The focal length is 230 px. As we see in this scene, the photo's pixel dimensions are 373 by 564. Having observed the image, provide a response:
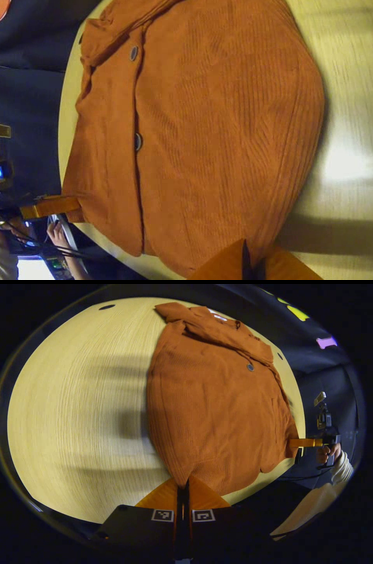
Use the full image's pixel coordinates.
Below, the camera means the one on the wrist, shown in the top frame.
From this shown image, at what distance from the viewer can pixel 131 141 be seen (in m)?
0.265

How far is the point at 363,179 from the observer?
104 mm

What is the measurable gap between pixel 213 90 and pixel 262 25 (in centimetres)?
7.3

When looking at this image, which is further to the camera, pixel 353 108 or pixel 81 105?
pixel 81 105

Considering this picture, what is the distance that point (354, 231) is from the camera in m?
0.104

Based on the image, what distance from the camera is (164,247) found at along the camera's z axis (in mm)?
227

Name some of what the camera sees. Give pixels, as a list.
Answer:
- bright screen (35,276)

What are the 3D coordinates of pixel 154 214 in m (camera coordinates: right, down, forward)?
(-0.040, 0.091, 0.240)

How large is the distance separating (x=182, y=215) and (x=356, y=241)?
0.148 meters

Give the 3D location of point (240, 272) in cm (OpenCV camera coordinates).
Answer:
(2.2, 7.6, 9.5)

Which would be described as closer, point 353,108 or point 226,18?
point 353,108

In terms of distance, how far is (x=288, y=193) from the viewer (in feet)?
0.410

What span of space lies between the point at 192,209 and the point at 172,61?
0.539ft

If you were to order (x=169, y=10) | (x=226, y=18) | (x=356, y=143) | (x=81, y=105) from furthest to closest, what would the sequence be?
(x=81, y=105) → (x=169, y=10) → (x=226, y=18) → (x=356, y=143)

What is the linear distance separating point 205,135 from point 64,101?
0.673m

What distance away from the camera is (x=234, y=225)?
0.516ft

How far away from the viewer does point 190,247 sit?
193mm

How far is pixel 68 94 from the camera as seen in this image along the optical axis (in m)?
0.646
